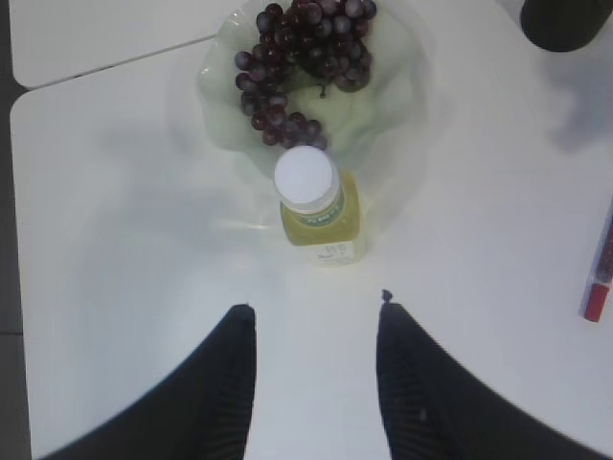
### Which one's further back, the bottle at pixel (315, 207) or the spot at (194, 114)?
the spot at (194, 114)

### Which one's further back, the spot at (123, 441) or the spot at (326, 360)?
the spot at (326, 360)

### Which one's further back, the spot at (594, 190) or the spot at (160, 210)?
the spot at (160, 210)

